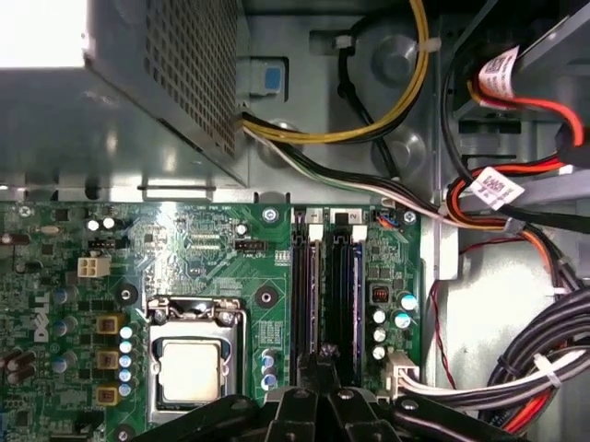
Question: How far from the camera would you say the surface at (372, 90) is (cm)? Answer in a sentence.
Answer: That's 20.2 cm.

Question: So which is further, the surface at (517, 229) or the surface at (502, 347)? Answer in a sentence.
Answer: The surface at (502, 347) is further away.

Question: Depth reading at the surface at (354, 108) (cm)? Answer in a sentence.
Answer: The camera is 20.1 cm from the surface at (354, 108).

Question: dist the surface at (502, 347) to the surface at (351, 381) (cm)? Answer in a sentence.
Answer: They're about 9.3 cm apart.

